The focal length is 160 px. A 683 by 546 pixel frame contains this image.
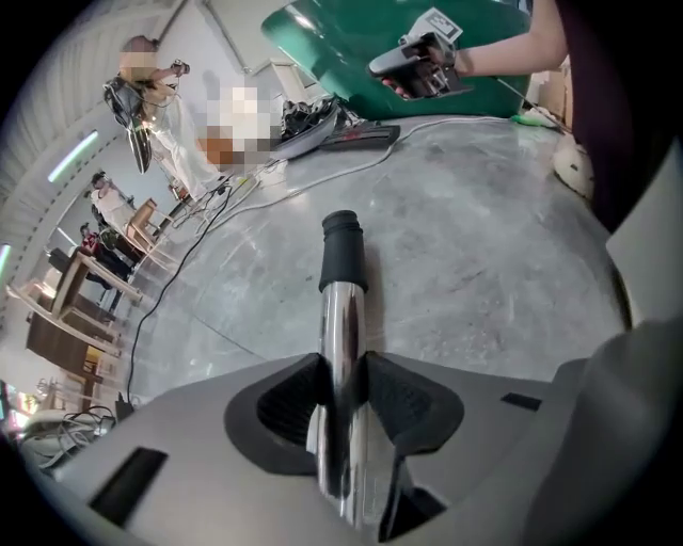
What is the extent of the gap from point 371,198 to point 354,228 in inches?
5.14

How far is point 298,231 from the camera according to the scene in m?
0.25

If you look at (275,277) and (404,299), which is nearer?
(404,299)

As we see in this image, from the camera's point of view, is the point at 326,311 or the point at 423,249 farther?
the point at 423,249

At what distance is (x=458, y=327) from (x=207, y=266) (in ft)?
1.47

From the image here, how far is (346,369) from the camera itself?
0.309 ft

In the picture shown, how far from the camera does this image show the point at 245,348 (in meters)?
0.16

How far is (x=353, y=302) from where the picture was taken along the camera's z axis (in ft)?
0.37

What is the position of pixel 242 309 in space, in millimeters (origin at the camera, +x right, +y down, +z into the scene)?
(-133, 48, 195)

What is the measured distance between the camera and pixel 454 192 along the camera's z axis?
0.19 metres

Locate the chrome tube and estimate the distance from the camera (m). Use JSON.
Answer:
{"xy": [344, 309], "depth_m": 0.110}

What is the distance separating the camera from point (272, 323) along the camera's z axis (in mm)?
169

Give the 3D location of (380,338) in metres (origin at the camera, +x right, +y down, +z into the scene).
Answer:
(0.033, 0.054, 0.127)

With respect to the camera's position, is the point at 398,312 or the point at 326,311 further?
the point at 398,312

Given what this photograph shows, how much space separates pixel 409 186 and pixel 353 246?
7.16 inches

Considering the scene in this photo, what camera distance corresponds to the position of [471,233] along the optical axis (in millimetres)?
150

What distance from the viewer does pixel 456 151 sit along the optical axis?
0.25 meters

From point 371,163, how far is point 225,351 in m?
0.42
